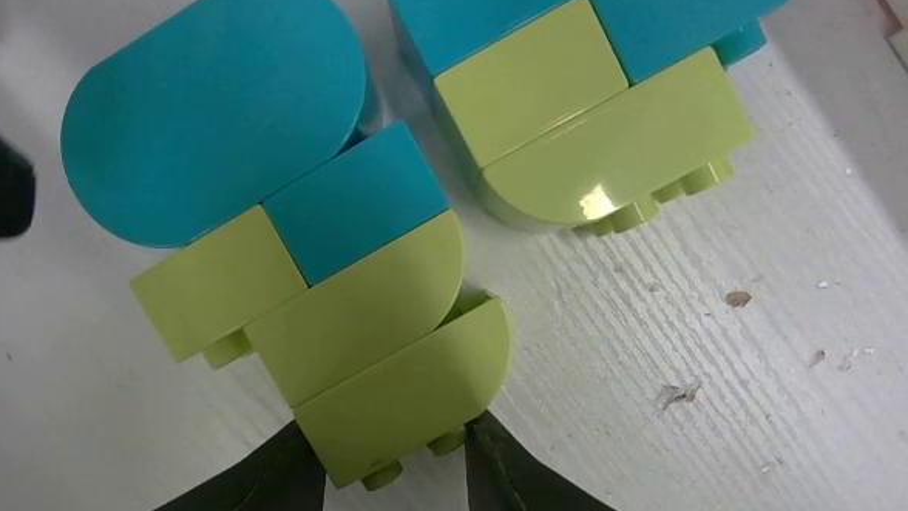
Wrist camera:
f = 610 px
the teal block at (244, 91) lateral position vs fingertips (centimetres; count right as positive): -2.7
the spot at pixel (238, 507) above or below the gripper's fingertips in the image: below
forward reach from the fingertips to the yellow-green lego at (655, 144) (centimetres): 1.9
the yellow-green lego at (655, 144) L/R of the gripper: right
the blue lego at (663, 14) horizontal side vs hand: right
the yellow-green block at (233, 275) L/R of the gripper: left
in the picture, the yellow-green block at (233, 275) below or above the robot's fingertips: above
